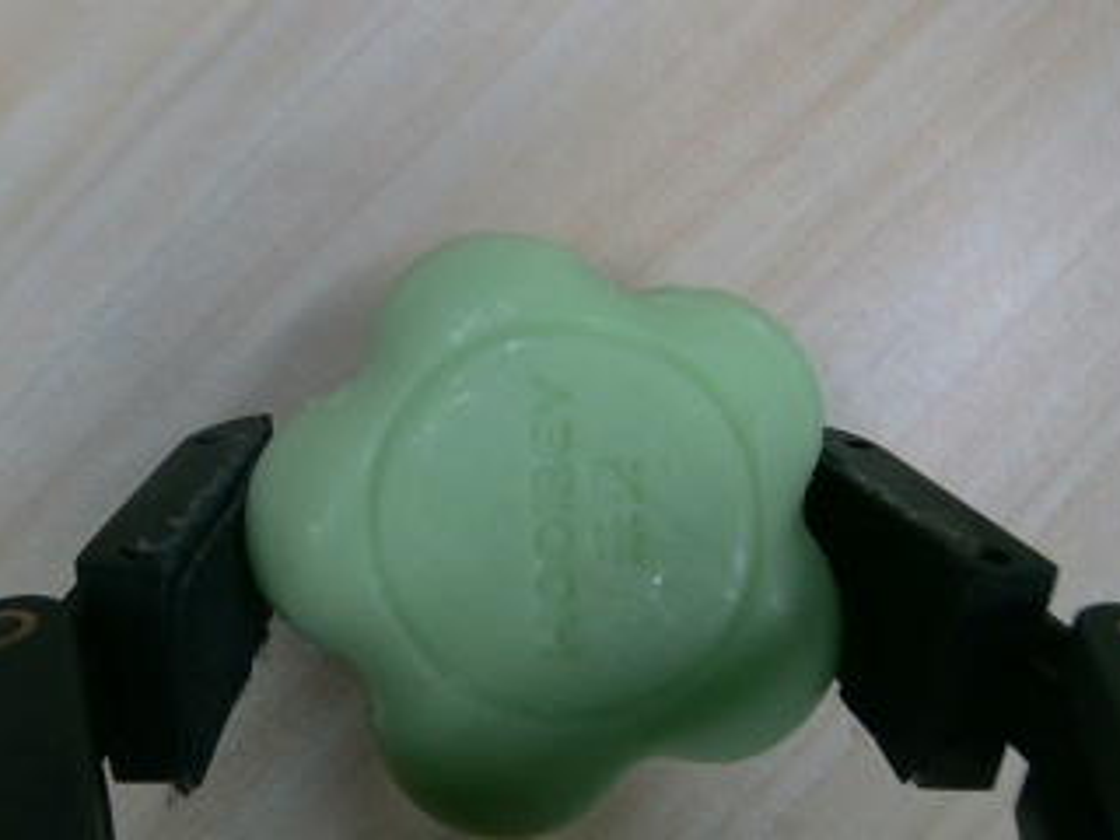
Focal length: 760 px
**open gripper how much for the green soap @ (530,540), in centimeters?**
6.0cm

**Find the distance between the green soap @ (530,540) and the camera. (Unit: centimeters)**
7.2cm

